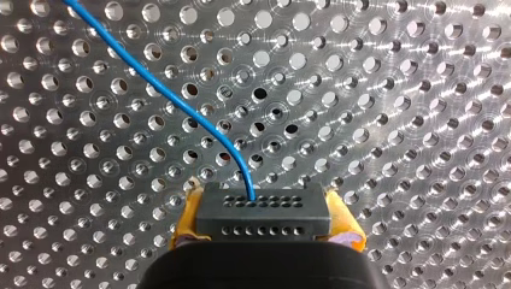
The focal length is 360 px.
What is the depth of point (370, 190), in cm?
22.3
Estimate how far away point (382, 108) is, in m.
0.207
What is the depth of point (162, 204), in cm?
23.2
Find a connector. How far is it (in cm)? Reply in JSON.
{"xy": [263, 208], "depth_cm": 11.8}
